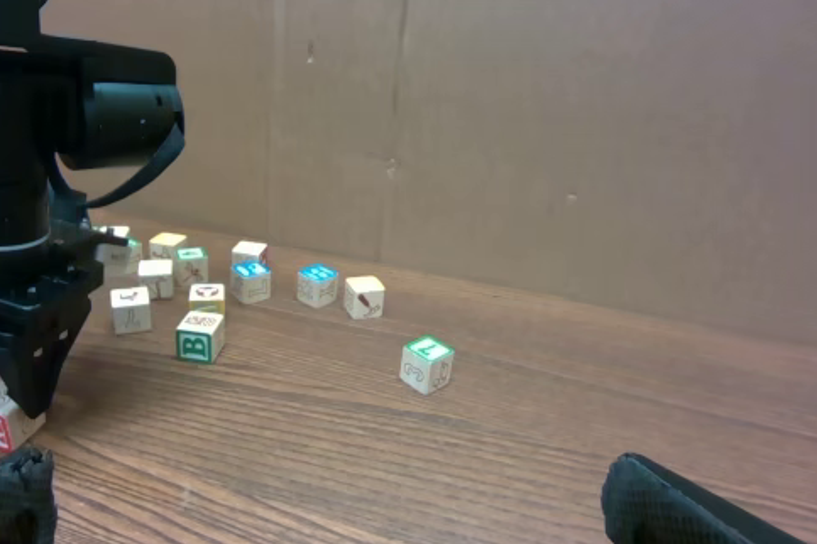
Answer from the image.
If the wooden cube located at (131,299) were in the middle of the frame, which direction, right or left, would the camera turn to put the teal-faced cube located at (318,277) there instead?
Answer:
right
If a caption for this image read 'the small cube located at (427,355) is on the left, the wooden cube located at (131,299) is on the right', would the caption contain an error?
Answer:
yes
